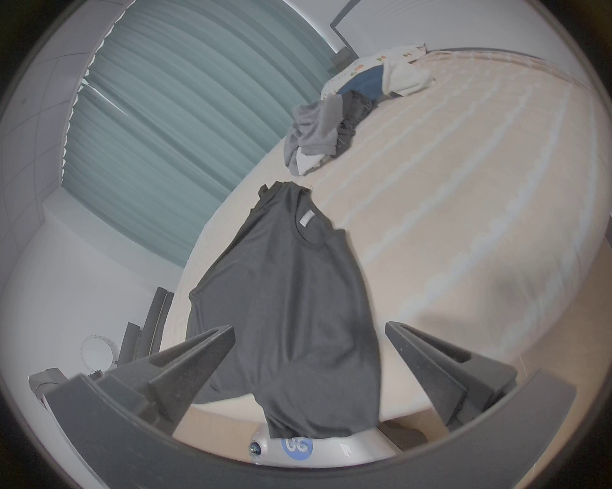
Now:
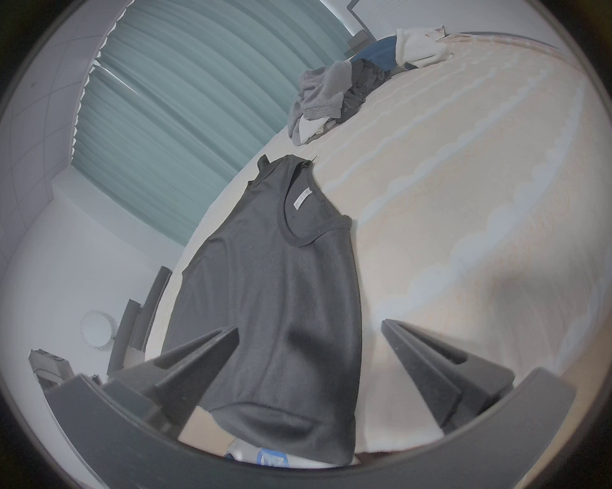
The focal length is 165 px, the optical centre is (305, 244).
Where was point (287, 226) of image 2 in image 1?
[304, 262]
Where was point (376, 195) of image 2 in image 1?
[374, 241]
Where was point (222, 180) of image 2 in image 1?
[214, 200]
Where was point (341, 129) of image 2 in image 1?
[336, 166]
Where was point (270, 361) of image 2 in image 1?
[310, 368]
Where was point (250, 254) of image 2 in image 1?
[272, 285]
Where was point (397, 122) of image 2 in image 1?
[387, 167]
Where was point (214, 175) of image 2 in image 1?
[207, 195]
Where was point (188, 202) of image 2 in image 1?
[182, 223]
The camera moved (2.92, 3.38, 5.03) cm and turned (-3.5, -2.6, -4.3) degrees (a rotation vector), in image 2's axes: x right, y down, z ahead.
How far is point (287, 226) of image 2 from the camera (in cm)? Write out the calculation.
Same point in image 1: (304, 262)
Lens distortion: small
With the camera's turn undone = (304, 262) rotated by (3.5, 2.6, 4.3) degrees = (311, 252)
Disparity in y = 252 - 226 = 26 px
Pixels from centre = 252 - 244 = 8 px
Depth = (focal length × move down - pixels from centre × move ahead) / disparity = (165 × 3.38 - 8 × 5.03) / 26 = (557.7 - 40.24) / 26 = 517.46 / 26 = 19.9 cm
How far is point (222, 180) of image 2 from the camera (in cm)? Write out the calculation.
Same point in image 1: (214, 200)
Lens distortion: too large to triangulate
Estimated depth ≈ 164.6 cm
